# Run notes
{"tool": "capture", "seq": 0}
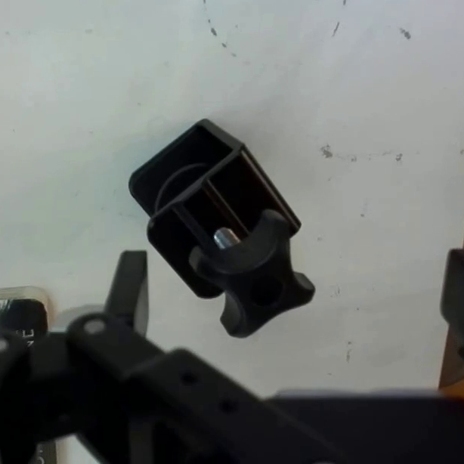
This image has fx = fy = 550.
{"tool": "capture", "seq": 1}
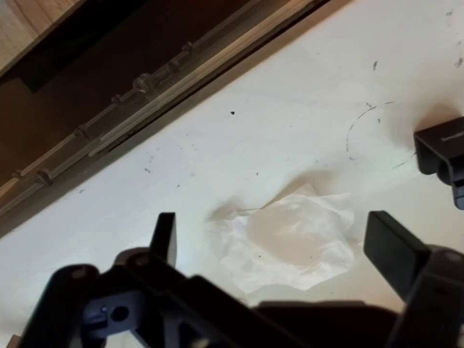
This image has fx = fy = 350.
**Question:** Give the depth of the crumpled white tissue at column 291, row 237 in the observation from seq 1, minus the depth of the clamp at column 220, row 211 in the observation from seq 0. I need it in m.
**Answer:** 0.169 m

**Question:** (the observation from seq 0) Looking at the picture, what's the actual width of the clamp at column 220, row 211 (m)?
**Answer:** 0.054 m

